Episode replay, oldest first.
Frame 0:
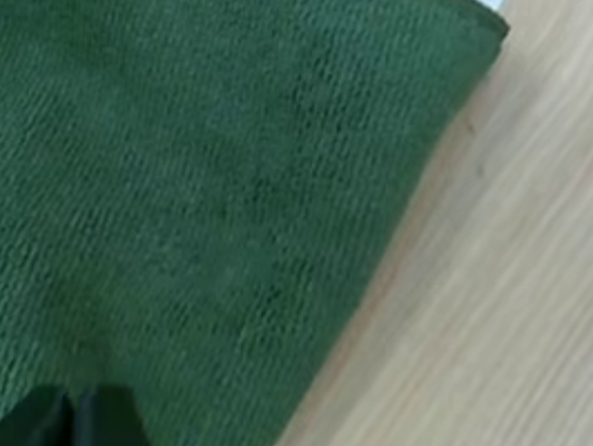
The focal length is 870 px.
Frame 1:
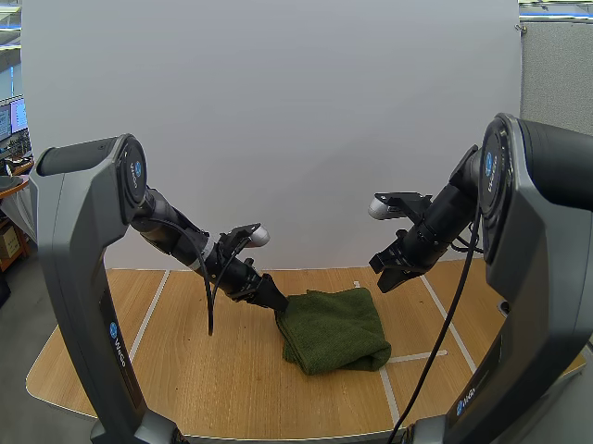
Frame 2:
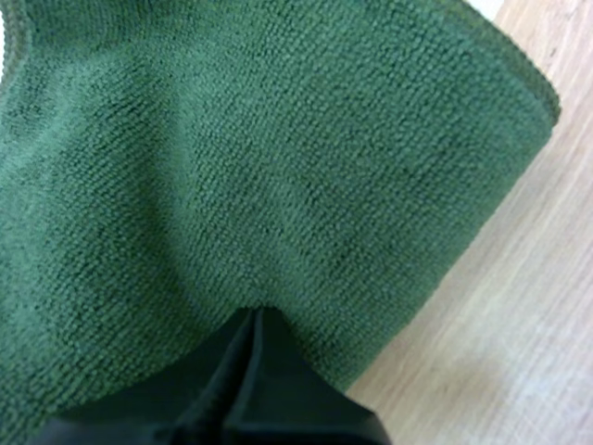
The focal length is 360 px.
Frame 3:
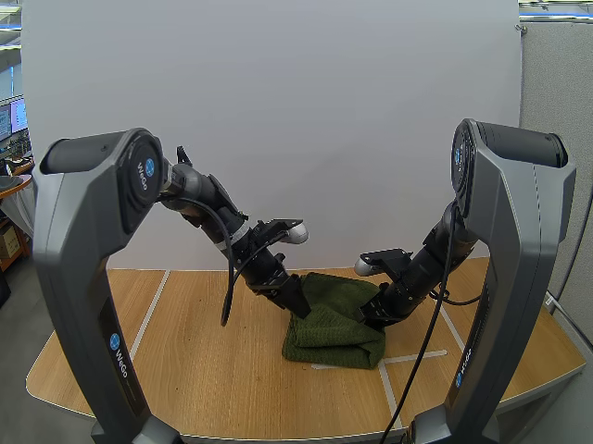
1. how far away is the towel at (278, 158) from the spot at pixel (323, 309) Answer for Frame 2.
45 millimeters.
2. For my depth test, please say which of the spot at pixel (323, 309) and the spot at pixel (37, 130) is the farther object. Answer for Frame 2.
The spot at pixel (37, 130).
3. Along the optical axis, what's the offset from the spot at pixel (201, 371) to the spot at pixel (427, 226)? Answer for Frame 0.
36 millimeters.
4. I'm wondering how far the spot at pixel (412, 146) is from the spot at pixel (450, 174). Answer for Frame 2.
12 millimeters.
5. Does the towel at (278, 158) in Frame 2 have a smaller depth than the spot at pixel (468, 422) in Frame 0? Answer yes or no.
Yes.
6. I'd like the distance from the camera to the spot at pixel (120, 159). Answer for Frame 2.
110 millimeters.
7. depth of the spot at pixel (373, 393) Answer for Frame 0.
245 millimeters.
